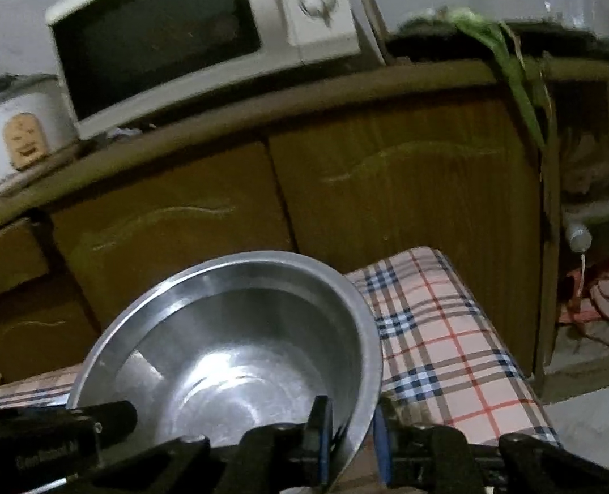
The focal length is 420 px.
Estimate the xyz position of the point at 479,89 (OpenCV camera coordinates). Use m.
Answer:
(0.242, -0.235, 0.539)

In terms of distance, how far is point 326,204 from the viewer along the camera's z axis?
1.985ft

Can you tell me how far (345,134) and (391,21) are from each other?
51.6cm

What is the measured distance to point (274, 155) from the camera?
0.570m

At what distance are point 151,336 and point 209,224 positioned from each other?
0.391 meters

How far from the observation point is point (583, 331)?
766 mm

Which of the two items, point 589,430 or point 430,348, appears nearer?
point 430,348

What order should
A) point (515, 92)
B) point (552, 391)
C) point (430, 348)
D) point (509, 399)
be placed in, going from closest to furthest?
1. point (509, 399)
2. point (430, 348)
3. point (515, 92)
4. point (552, 391)

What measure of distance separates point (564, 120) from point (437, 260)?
0.462 meters

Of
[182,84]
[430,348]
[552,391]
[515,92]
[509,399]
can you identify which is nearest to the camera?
[509,399]

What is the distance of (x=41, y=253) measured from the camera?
582 mm

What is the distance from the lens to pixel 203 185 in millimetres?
573

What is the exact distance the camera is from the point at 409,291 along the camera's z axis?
1.494 ft

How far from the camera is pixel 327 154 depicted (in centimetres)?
57.8

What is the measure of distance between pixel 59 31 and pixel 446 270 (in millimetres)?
752

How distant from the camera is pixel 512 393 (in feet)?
0.978

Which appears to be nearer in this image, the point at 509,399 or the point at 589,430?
the point at 509,399

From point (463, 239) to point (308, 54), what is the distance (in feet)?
1.252

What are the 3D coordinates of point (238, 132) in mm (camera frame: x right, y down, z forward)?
(-90, -156, 552)

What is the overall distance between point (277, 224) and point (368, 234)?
0.446 feet

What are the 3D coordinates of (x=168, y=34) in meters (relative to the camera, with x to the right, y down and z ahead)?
(-0.226, -0.351, 0.601)

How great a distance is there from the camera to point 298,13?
1.875 ft
